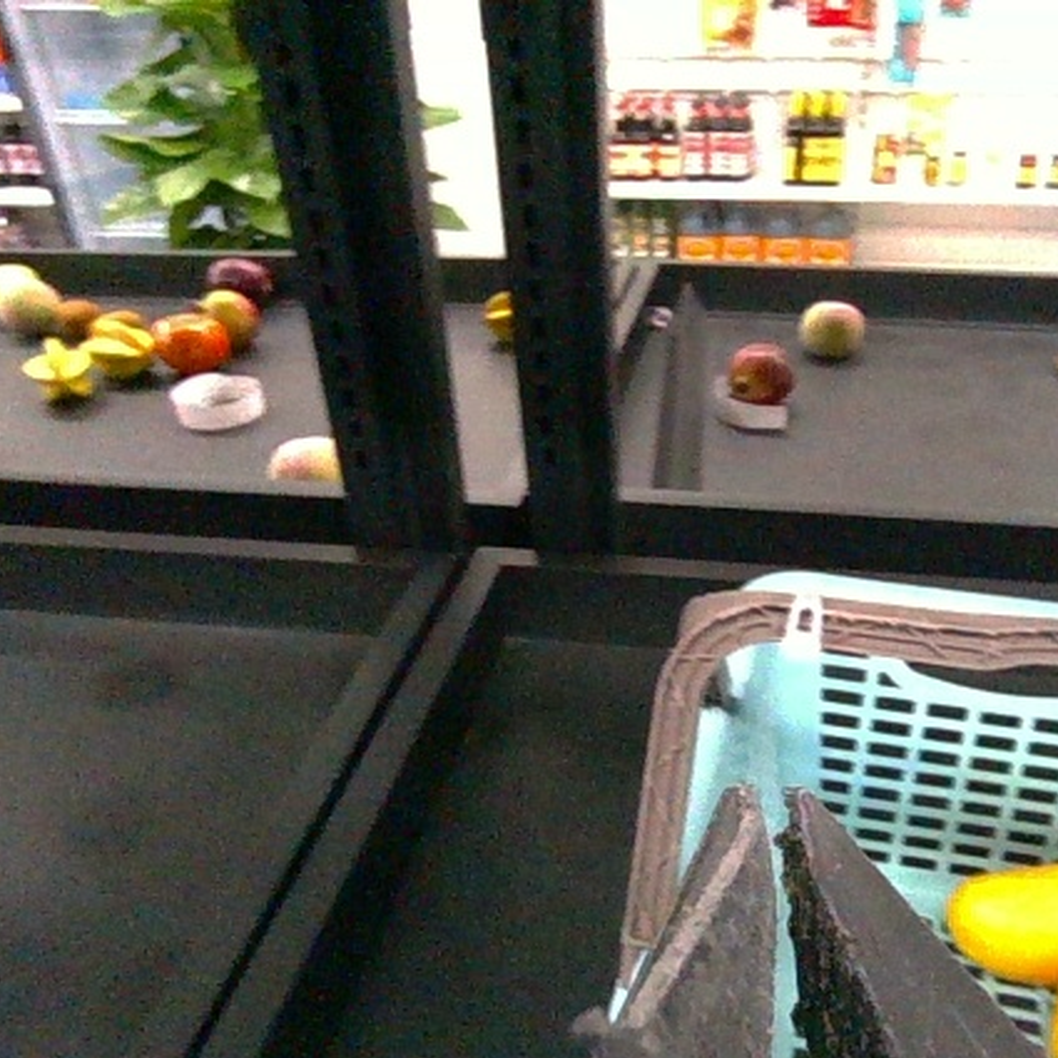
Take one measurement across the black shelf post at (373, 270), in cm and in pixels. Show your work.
Physical span ≈ 9.1 cm
Endpoints: (307, 280), (437, 262)
Span in pixels = √((437 - 307)² + (280 - 262)²) = 131 px
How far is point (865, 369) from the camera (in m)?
1.315
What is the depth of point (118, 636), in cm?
80.0
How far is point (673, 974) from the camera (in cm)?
6.8
